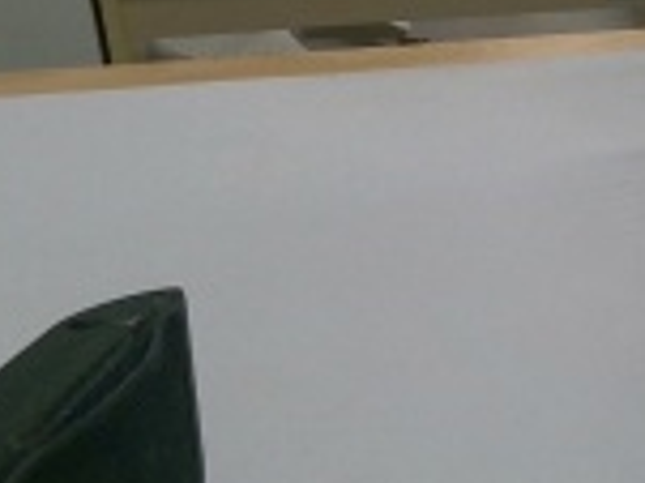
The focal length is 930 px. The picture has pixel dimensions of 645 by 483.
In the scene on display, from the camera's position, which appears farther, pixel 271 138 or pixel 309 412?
pixel 271 138

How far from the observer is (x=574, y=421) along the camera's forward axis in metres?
0.213

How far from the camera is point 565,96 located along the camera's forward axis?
0.396 meters

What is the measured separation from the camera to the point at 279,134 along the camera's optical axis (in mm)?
372

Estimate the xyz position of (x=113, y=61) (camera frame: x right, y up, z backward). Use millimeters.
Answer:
(-295, 261, -1447)

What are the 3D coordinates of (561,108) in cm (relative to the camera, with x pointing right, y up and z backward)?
(10.1, 5.6, -38.4)

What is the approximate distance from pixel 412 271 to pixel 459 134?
0.104 meters

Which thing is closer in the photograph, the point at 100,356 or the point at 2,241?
the point at 100,356

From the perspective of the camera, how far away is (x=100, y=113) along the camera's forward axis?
40.0 cm

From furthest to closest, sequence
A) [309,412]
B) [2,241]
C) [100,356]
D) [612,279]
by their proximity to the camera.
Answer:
1. [2,241]
2. [612,279]
3. [309,412]
4. [100,356]

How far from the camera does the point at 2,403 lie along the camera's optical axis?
0.076 meters

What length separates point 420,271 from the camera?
278mm

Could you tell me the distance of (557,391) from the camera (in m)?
0.225

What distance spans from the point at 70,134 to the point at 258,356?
17.0cm

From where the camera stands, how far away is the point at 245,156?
358mm

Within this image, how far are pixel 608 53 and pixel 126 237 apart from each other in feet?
0.850

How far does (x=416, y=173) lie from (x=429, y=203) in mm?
23

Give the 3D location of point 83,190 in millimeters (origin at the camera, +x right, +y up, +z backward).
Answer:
(-79, 17, -339)

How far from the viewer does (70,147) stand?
1.223ft

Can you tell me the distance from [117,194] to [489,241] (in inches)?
5.09

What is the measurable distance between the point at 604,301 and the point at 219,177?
0.487ft

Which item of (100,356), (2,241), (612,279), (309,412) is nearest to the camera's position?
(100,356)
